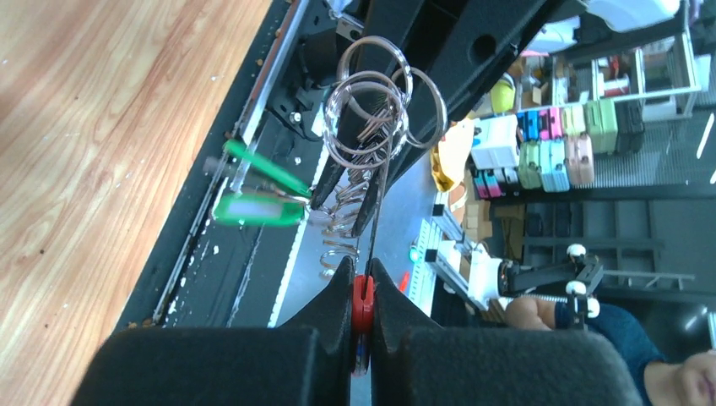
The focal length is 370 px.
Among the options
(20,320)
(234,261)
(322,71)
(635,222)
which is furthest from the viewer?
(635,222)

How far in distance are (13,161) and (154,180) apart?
0.294 ft

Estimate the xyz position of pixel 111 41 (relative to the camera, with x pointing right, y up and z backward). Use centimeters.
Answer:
(-19.6, 12.7, -27.8)

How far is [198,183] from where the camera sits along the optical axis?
0.348m

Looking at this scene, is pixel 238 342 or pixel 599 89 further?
pixel 599 89

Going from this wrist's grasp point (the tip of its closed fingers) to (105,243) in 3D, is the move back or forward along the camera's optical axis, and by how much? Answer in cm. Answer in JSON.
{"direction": "forward", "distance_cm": 12.3}

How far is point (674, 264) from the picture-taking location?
408.0 cm

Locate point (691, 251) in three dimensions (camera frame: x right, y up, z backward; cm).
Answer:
(359.5, -49.3, -396.1)

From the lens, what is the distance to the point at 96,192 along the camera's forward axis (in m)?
0.268

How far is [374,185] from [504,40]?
0.212 ft

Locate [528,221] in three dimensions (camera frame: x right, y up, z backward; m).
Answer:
(2.432, -0.213, -5.373)

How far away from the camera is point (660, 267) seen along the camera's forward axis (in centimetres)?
418.3

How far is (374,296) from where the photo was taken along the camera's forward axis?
0.326ft

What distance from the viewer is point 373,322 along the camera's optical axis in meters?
0.086

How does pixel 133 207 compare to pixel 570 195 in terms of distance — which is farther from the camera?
pixel 570 195

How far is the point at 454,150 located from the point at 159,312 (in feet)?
2.258

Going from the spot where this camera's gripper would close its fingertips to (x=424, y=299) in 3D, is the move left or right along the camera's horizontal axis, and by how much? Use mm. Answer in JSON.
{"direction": "right", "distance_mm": 127}

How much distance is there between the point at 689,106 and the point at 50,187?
14.801 ft

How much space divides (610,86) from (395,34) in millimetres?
4359

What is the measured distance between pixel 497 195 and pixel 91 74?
4025 millimetres

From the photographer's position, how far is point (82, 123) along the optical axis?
26.1 cm

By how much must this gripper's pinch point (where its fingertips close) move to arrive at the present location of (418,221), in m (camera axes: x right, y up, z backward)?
(0.111, -0.011, -0.604)

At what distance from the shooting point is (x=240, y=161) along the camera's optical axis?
0.383 m

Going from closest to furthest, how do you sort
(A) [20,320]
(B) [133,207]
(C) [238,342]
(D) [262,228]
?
1. (C) [238,342]
2. (A) [20,320]
3. (B) [133,207]
4. (D) [262,228]

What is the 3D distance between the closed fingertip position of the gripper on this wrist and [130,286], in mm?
235

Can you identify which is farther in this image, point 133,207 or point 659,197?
point 659,197

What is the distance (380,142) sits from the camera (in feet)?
0.420
